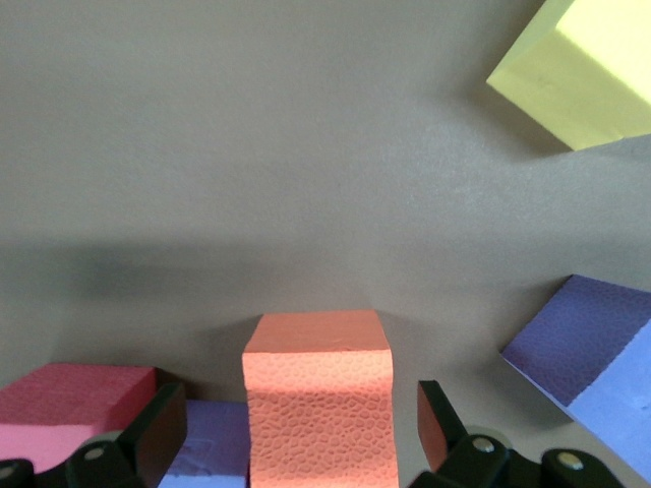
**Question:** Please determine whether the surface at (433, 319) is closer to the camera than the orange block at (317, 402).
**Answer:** No

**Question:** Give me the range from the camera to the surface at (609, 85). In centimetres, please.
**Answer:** Close to 14.9 cm.

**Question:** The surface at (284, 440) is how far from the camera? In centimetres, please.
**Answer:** The surface at (284, 440) sits about 15.3 cm away.

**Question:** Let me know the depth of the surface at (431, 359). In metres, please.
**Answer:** Around 0.215 m.

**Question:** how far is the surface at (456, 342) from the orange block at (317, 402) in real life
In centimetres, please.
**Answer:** About 9.7 cm apart.

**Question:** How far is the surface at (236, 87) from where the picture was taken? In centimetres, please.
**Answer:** It's about 20.4 cm away.

